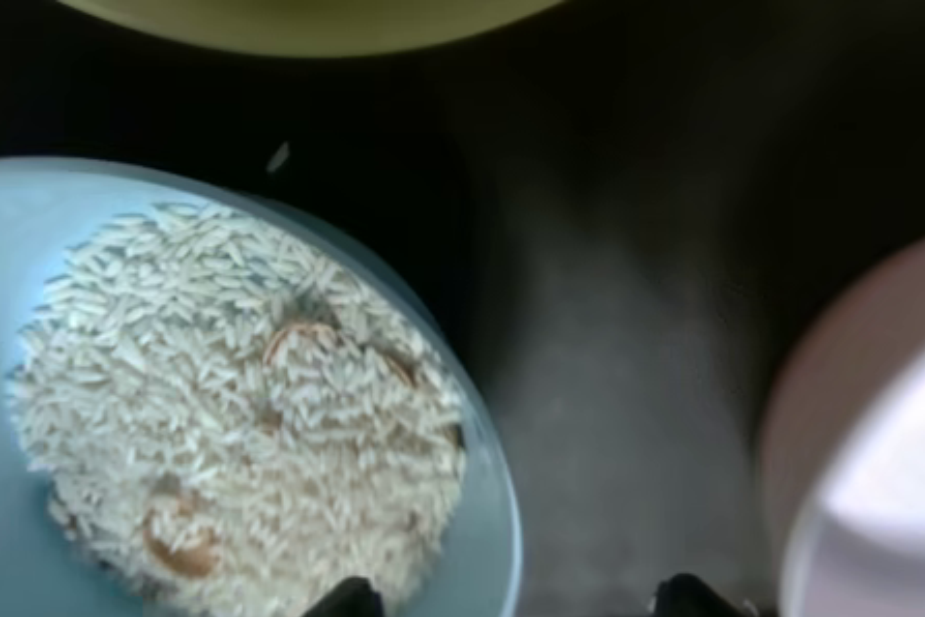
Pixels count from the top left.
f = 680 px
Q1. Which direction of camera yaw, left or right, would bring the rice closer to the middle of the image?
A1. left

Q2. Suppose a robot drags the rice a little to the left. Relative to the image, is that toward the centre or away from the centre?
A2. away from the centre

